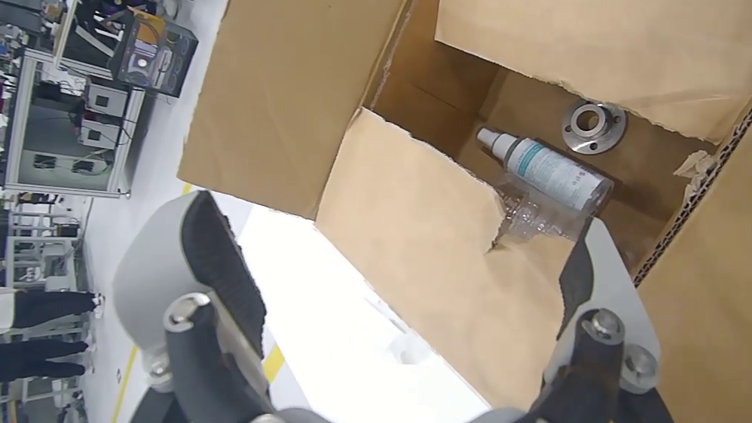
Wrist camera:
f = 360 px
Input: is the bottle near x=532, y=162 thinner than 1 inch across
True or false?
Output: False
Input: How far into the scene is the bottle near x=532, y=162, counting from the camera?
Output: 13.2 inches
